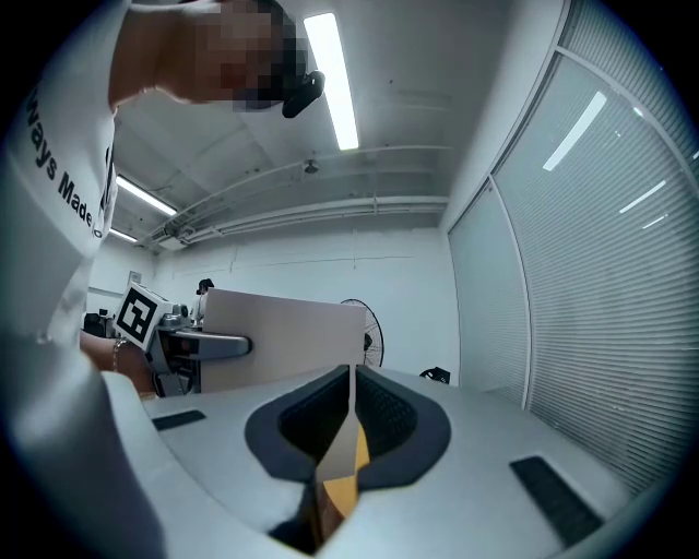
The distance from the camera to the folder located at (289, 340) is 19.3 cm.
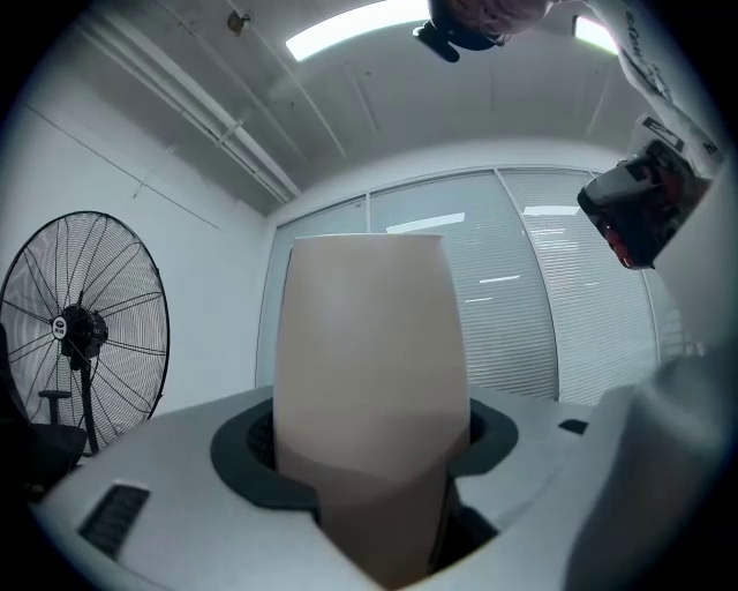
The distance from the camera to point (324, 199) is 170.1 cm.
